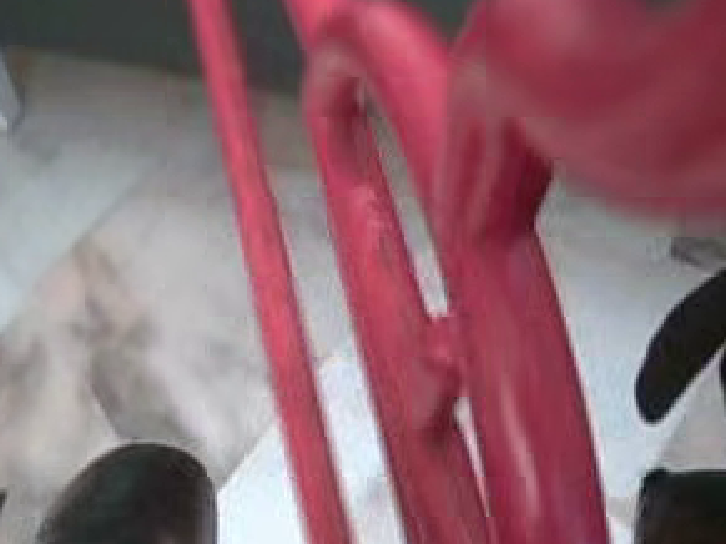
Relative to the camera, the point at (407, 500) sits at a depth of 0.12 m.
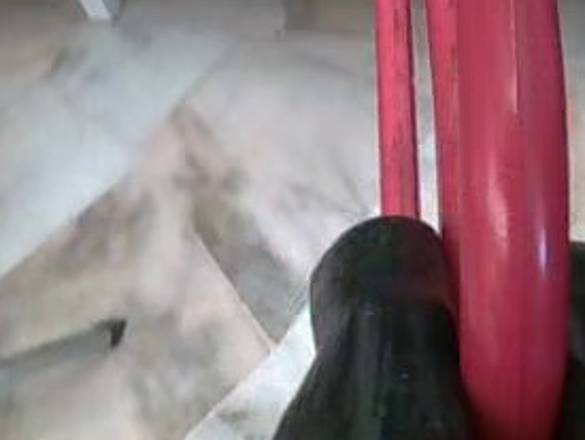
Relative to the camera, the point at (69, 390) sits at a depth of 0.90 m.
